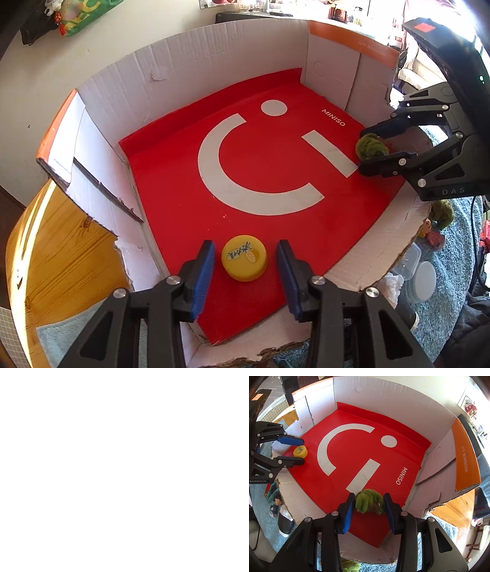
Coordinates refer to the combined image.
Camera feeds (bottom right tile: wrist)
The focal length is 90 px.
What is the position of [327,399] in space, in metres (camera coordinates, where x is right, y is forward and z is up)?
(-0.106, 0.165, 0.184)

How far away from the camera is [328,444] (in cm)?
16.3

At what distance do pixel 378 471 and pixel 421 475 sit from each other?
0.07m

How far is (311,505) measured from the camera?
112mm

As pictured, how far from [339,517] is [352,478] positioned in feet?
0.24

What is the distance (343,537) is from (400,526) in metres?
0.08

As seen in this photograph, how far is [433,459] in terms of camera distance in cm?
12.3

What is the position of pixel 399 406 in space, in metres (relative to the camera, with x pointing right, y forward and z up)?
(0.057, 0.133, 0.120)

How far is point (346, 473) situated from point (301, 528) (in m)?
0.10

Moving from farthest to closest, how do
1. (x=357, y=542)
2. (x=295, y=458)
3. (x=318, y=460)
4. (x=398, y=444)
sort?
(x=398, y=444), (x=318, y=460), (x=295, y=458), (x=357, y=542)

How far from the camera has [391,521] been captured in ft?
0.23

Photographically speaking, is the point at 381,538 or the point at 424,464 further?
the point at 424,464

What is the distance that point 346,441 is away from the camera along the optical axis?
168 millimetres

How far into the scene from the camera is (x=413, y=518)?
0.06 metres

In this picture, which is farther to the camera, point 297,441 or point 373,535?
point 297,441

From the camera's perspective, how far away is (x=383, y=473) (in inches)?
5.73

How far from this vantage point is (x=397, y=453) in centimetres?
16.3
